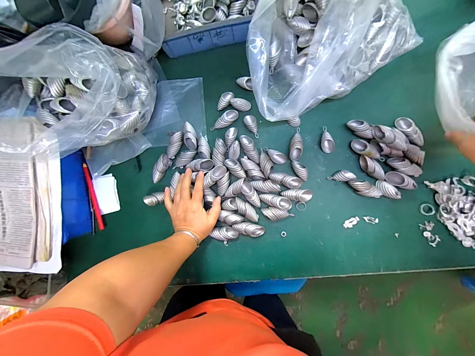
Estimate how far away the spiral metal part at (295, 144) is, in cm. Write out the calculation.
Edges: (297, 127), (295, 161)
Actual size ≈ 7.3 cm
Size in pixels = √((297 − 295)² + (161 − 127)²) = 34 px
Focal length ≈ 200 px
Distance = focal length × actual size ÷ size in pixels = 200 × 7.3 ÷ 34 = 42.9 cm
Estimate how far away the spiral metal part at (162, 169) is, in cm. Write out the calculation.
Edges: (168, 157), (152, 181)
Actual size ≈ 6.6 cm
Size in pixels = √((168 − 152)² + (181 − 157)²) = 29 px
Distance = focal length × actual size ÷ size in pixels = 200 × 6.6 ÷ 29 = 45.5 cm
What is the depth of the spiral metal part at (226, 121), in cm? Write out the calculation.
Edges: (212, 130), (234, 109)
Actual size ≈ 6.8 cm
Size in pixels = √((234 − 212)² + (130 − 109)²) = 30 px
Distance = focal length × actual size ÷ size in pixels = 200 × 6.8 ÷ 30 = 45.3 cm
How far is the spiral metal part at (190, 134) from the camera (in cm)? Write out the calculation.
Edges: (190, 123), (190, 150)
Actual size ≈ 6.0 cm
Size in pixels = 150 − 123 = 27 px
Distance = focal length × actual size ÷ size in pixels = 200 × 6.0 ÷ 27 = 44.4 cm
